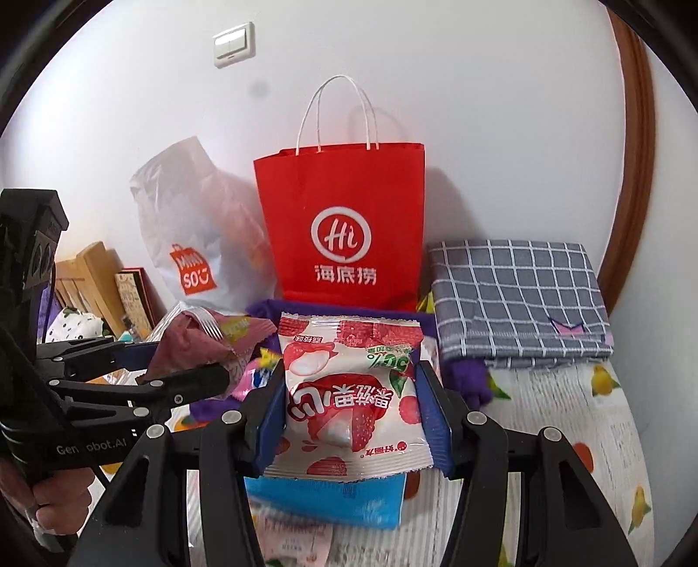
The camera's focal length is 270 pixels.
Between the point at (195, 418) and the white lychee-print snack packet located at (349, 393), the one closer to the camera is the white lychee-print snack packet located at (349, 393).
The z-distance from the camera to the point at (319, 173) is 12.4 inches.
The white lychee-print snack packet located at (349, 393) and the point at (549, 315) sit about 16.2 inches from each other.
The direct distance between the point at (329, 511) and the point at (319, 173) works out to 14.5 inches.
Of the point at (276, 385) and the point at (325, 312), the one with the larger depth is the point at (325, 312).
